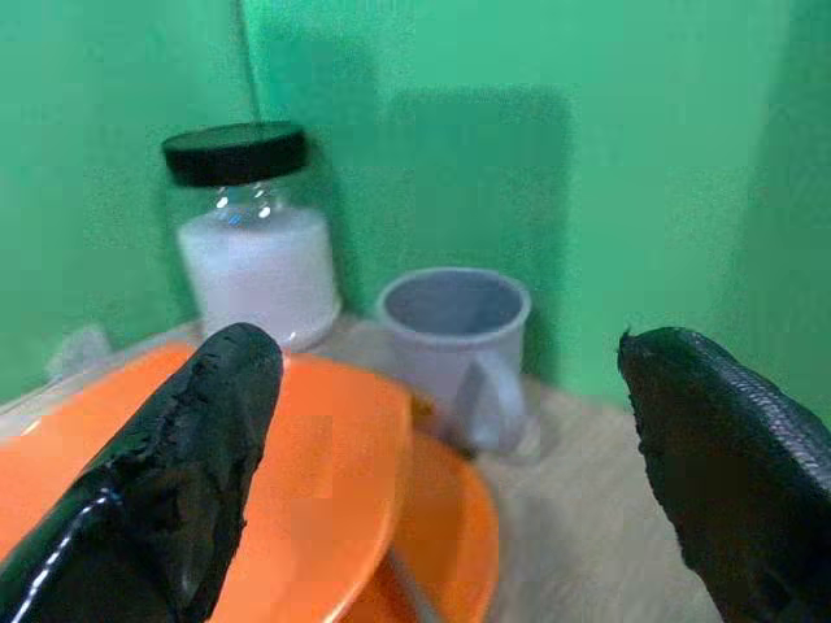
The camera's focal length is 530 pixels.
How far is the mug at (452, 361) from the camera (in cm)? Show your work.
Physical span ≈ 11.0 cm
Edge pixels: (452, 442), (454, 267)
Apparent span = √((454 - 452)² + (442 - 267)²) = 175 px
Depth = focal length · physical span / apparent span = 530 · 11.0 / 175 = 33.3 cm
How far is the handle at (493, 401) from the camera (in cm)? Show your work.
Physical span ≈ 3.8 cm
Edge pixels: (457, 397), (525, 405)
Apparent span = √((525 - 457)² + (405 - 397)²) = 68 px
Depth = focal length · physical span / apparent span = 530 · 3.8 / 68 = 29.6 cm
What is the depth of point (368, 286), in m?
0.443
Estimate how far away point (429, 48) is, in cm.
32.7
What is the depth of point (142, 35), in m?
0.379
